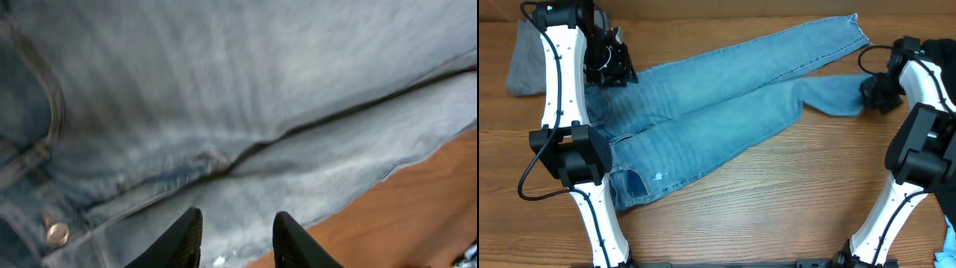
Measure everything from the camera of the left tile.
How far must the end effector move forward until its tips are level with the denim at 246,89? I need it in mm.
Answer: 170
